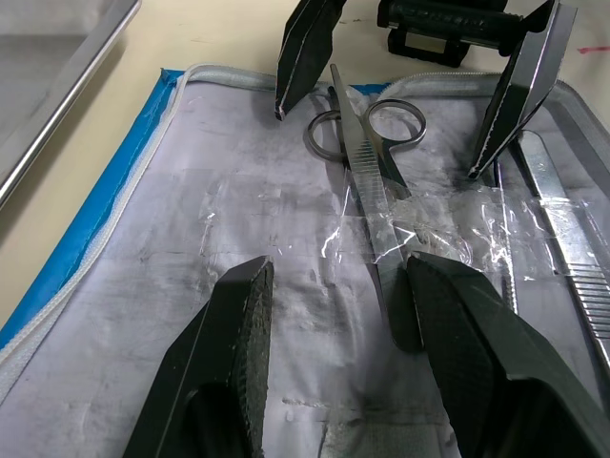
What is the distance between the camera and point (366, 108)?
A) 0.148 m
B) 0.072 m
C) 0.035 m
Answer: A)
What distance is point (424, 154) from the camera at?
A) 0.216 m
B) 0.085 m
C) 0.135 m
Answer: C)
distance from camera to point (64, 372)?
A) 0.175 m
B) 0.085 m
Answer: B)
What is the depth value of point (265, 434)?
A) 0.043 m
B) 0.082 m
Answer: B)
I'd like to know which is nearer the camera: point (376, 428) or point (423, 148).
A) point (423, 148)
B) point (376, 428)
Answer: B)
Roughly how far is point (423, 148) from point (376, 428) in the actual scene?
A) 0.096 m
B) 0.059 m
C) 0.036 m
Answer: A)
